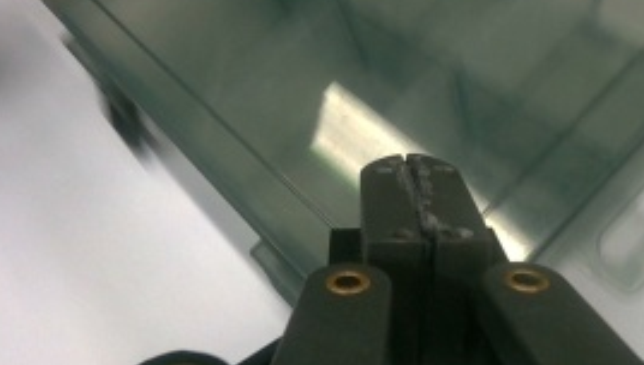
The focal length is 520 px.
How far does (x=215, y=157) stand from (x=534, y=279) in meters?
0.095

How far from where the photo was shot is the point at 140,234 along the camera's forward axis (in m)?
0.199

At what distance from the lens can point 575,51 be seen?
0.170 m

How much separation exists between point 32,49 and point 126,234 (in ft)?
0.448

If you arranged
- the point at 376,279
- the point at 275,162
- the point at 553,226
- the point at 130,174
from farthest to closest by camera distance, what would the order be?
the point at 130,174 → the point at 275,162 → the point at 553,226 → the point at 376,279

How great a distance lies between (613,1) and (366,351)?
0.523 feet

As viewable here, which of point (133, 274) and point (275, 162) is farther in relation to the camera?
point (133, 274)

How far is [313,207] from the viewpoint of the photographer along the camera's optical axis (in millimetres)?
126

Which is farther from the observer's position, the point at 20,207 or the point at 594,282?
the point at 20,207

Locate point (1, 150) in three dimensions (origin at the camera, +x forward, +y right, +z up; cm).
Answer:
(25.0, -14.4, 1.4)

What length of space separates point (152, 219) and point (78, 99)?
0.084 meters

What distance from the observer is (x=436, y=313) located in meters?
0.082

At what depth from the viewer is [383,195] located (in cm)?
9.9

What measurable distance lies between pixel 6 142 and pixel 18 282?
0.246ft

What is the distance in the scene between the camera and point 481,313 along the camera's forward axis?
74 mm

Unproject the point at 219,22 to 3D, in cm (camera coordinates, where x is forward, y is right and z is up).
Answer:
(21.7, -4.0, 6.4)

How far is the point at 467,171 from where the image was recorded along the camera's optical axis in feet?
0.538

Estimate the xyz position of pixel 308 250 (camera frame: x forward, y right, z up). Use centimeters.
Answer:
(10.7, -0.2, -1.4)

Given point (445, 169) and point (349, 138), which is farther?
point (349, 138)

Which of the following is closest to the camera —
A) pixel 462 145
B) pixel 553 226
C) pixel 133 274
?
pixel 553 226

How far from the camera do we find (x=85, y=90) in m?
0.249

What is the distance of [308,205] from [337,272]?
0.161ft

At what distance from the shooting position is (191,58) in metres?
0.213
